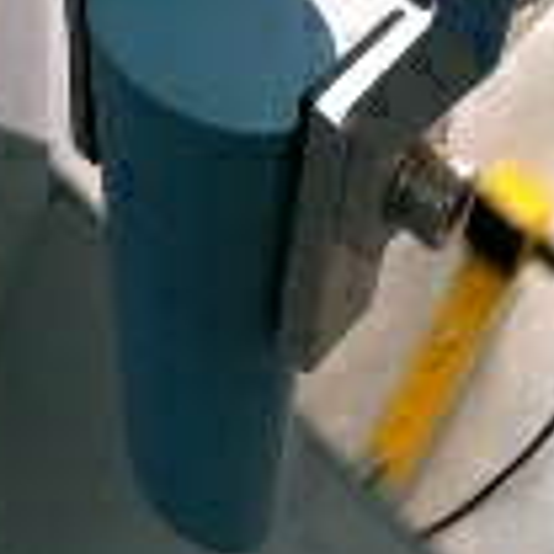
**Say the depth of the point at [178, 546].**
Maybe 519 millimeters.

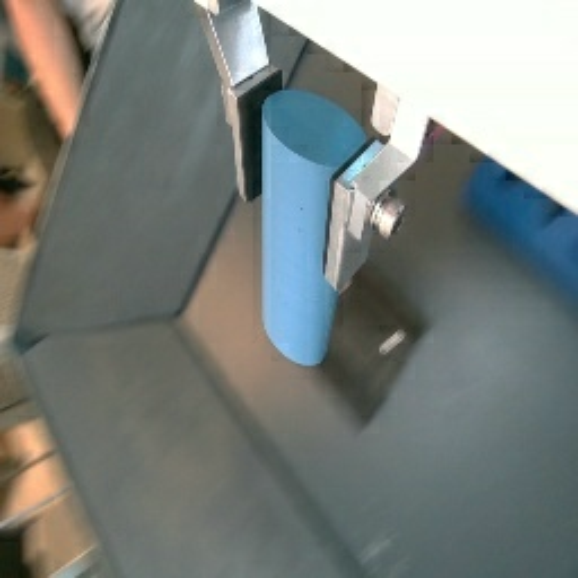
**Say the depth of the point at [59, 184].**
Maybe 462 millimeters.

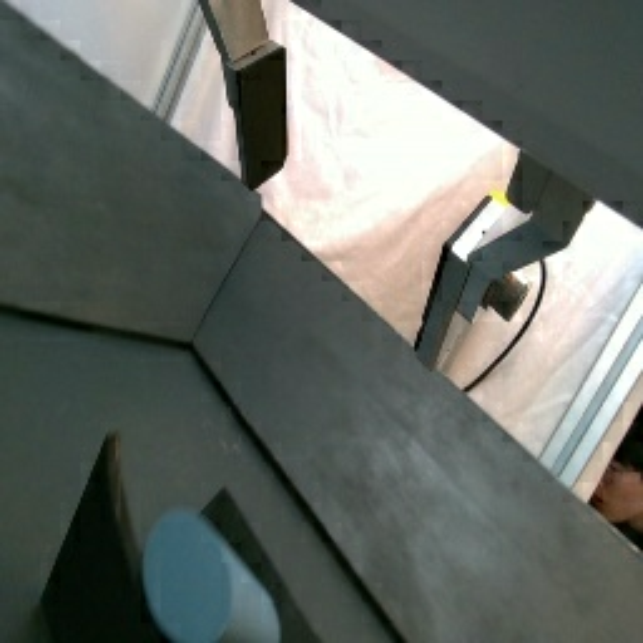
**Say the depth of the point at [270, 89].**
Maybe 134 millimeters.

